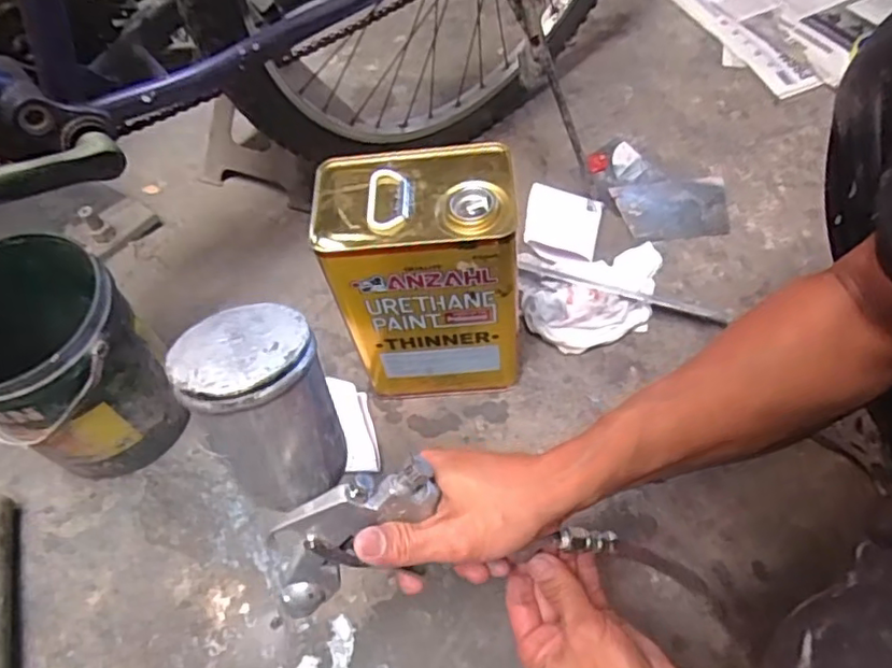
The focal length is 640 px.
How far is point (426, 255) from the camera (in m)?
0.589
